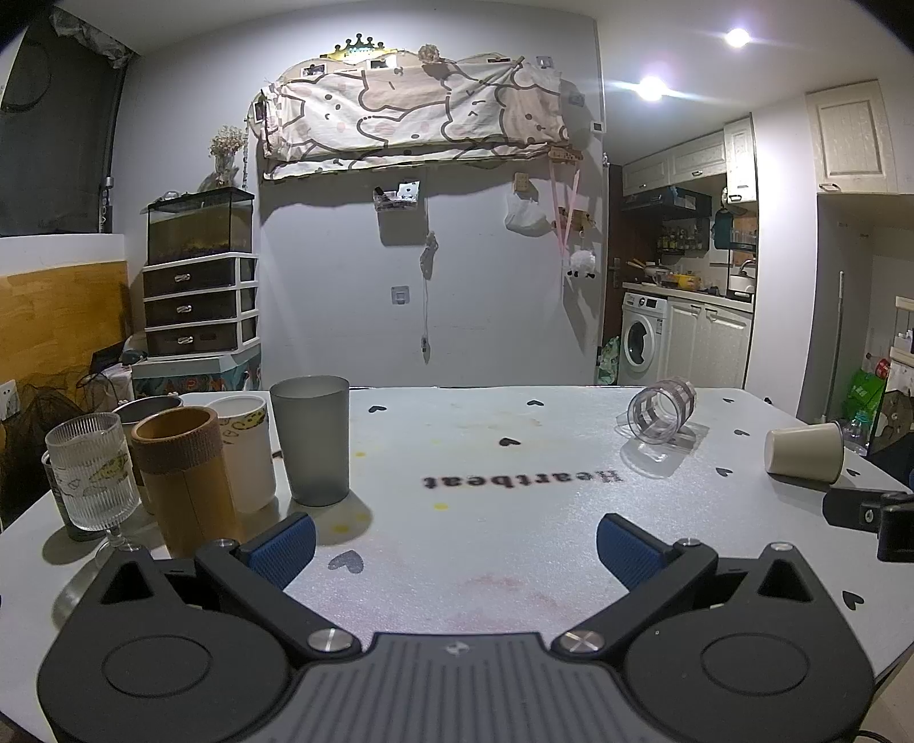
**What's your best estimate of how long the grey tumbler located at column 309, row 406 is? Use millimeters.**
121

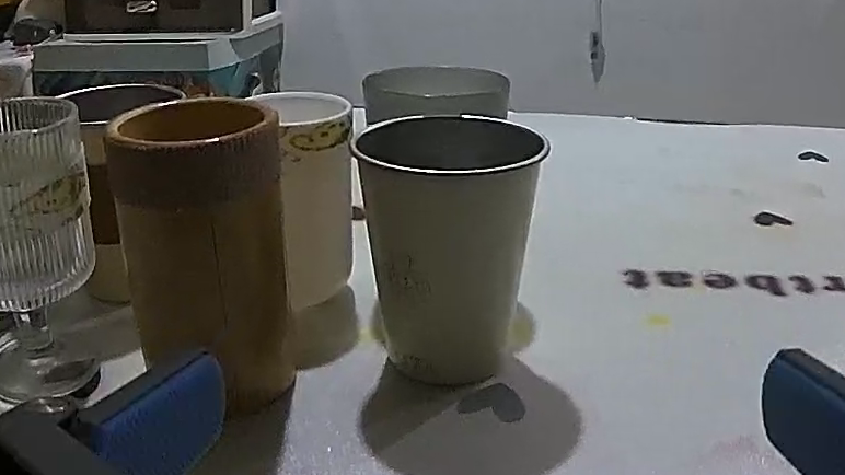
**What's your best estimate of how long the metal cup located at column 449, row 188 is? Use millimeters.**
117

